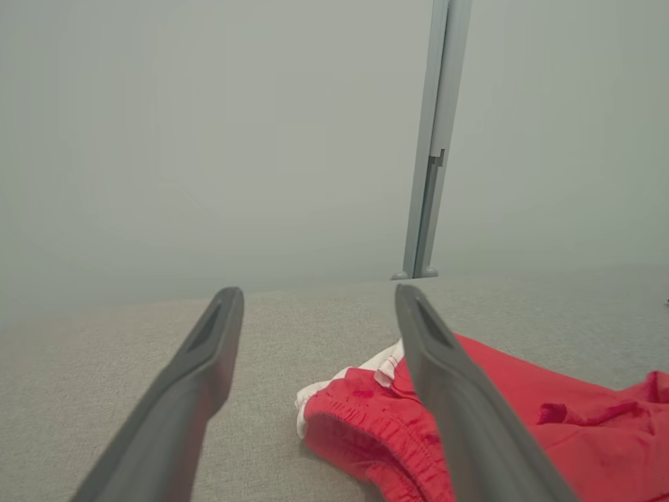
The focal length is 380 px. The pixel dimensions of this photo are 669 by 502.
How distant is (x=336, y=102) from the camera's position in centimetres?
70.4

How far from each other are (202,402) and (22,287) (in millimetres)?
806

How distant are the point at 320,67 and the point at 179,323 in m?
0.502

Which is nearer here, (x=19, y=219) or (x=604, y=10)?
(x=19, y=219)

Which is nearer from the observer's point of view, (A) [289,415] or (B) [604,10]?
(A) [289,415]

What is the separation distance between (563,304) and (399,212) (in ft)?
1.310

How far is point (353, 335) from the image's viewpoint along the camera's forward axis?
1.284 ft

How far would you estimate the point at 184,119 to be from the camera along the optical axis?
25.50 inches

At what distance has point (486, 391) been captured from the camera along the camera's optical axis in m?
0.071

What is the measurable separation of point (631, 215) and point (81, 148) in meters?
1.216

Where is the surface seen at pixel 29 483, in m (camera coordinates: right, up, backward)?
(-0.203, -0.155, -0.231)

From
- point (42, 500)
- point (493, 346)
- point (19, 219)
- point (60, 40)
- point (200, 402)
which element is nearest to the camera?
point (200, 402)

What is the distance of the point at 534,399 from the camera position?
0.277m

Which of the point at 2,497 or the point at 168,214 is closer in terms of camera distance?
the point at 2,497

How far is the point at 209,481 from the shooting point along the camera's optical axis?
0.237 metres

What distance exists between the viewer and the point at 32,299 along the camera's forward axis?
0.676m

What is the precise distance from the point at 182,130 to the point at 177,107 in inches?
1.48

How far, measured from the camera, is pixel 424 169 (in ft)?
2.612

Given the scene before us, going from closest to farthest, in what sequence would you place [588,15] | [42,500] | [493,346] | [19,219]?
[42,500], [493,346], [19,219], [588,15]

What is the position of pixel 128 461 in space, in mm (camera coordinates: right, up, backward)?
(-32, -33, -56)

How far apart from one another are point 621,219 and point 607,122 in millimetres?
259

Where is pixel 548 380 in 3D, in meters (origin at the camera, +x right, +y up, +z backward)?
(0.172, -0.104, -0.303)

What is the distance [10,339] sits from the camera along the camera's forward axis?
390mm
